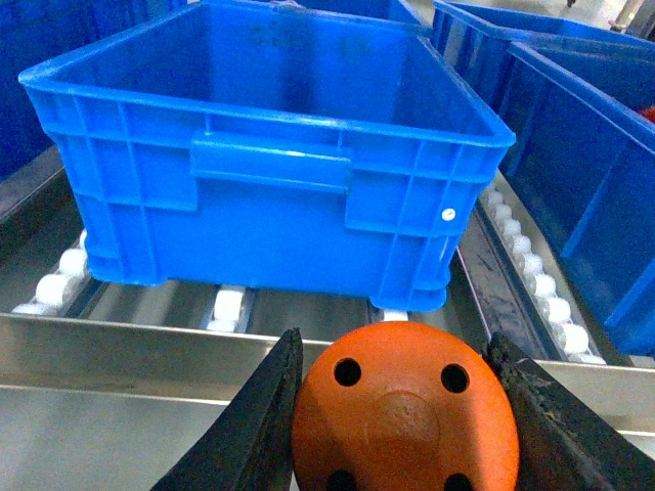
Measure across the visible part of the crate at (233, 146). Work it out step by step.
Physical size ≈ 30.1 cm
Opposite edges: (44, 128), (494, 171)
Size in the image = √((494 - 44)² + (171 - 128)²) = 452 px
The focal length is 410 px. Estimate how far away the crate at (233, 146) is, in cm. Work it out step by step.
Distance = focal length · physical size / size in the image = 410 · 30.1 / 452 = 27.3 cm
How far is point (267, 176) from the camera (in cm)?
27.0
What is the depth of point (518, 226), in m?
0.532
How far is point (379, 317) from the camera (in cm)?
37.0
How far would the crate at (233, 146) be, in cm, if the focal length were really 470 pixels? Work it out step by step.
Distance = focal length · physical size / size in the image = 470 · 30.1 / 452 = 31.3 cm
